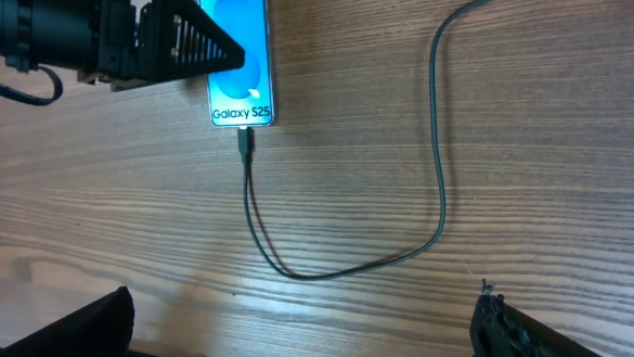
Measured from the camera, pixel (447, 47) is 27.2 centimeters away.
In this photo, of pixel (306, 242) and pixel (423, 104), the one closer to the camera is pixel (423, 104).
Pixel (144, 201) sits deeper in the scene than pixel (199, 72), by 16.2 centimeters.
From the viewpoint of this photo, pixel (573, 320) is 28.3 centimeters away.
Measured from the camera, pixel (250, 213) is 36.3 centimeters away.
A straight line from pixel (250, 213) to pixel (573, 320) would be 29.4 centimeters long.
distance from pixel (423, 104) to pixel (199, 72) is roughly 17.4 centimeters
